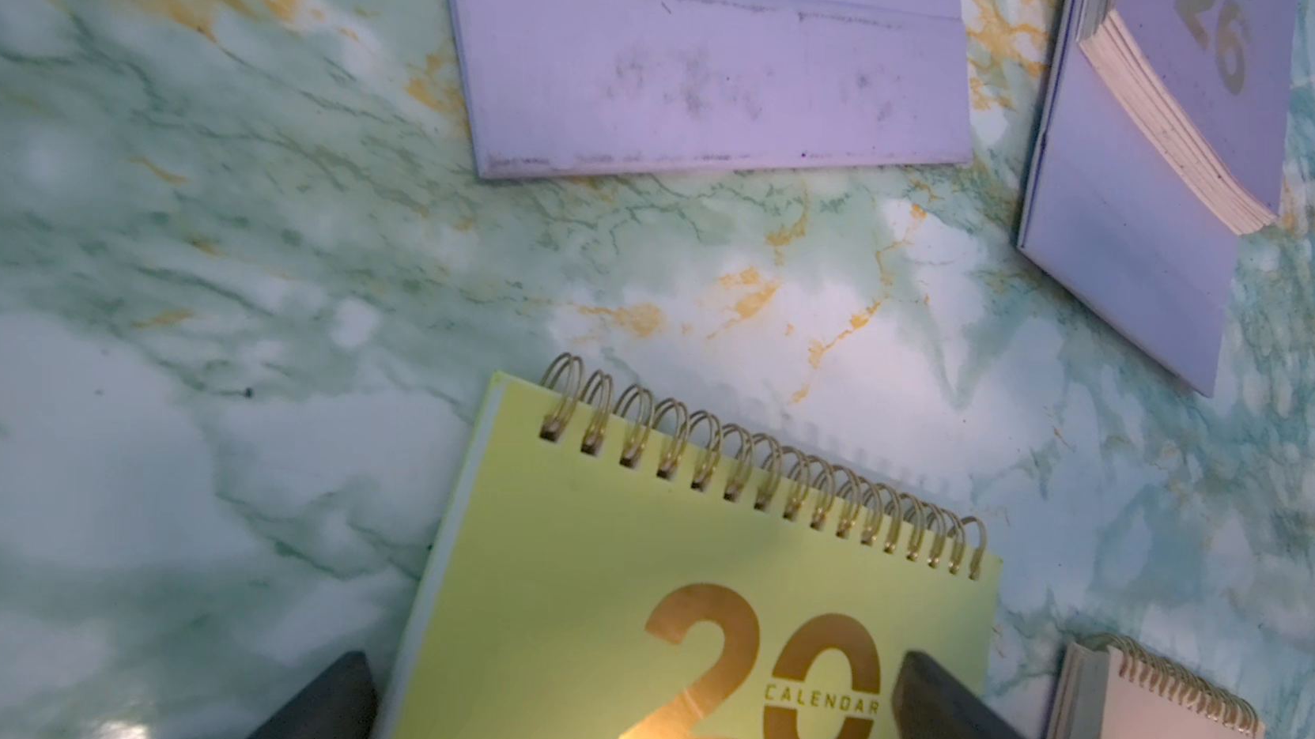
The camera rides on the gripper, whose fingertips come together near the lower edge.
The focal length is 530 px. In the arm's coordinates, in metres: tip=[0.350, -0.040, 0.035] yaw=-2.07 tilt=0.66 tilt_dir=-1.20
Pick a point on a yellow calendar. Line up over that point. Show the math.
Yellow calendar: pixel (680, 592)
Where the gripper would land: (589, 643)
Offset right in the picture ≈ 0.023 m
Offset up in the picture ≈ 0.007 m
Picture right, in the arm's axes = (cos(yaw), sin(yaw)) = (cos(-2.07), sin(-2.07)) = (-0.479, -0.878)
Picture up, in the arm's axes = (-sin(yaw), cos(yaw)) = (0.878, -0.479)
Move = offset right × picture right + offset up × picture up = 0.023 × (-0.479, -0.878) + 0.007 × (0.878, -0.479) = (-0.005, -0.024) m
Target = tip + move = (0.350, -0.040) + (-0.005, -0.024) = (0.345, -0.064) m
Distance to move = √((-0.005)² + (-0.024)²) = 0.025 m
Already lined up (within 0.02 m)? 0.025 ≥ 0.02, so no
